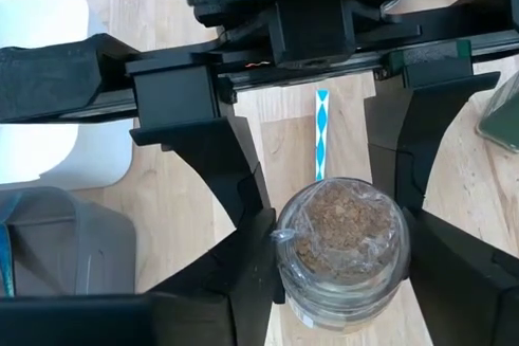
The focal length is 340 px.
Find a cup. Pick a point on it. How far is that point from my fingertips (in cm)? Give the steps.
Where the fingertips would meet: at (336, 218), depth ≈ 11.0 cm
Cup: at (344, 234), depth ≈ 9.9 cm
Forward = object depth - fingertip depth = 9.9 - 11.0 = -1.1 cm
Right of the fingertips ≈ 0.1 cm
Down from the fingertips ≈ 0.3 cm
Straight-line distance = sqrt(forward^2 + right^2 + down^2) = sqrt((-1.1)^2 + 0.1^2 + 0.3^2) = 1.1 cm
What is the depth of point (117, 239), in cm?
24.9
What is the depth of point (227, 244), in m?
0.078
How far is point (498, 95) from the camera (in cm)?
27.6
